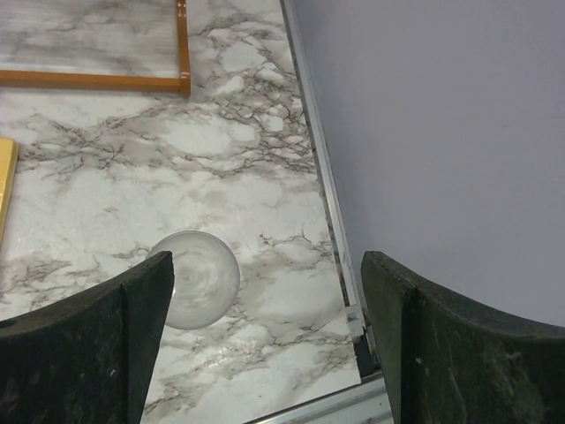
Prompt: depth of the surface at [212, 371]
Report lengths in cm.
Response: 38.0

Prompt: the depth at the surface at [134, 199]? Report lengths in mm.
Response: 385

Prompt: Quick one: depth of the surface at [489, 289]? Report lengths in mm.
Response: 290

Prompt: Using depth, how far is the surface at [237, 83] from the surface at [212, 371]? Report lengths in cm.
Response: 34.5

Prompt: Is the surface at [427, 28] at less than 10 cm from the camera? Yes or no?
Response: No

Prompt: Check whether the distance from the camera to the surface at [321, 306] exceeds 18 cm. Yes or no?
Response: Yes

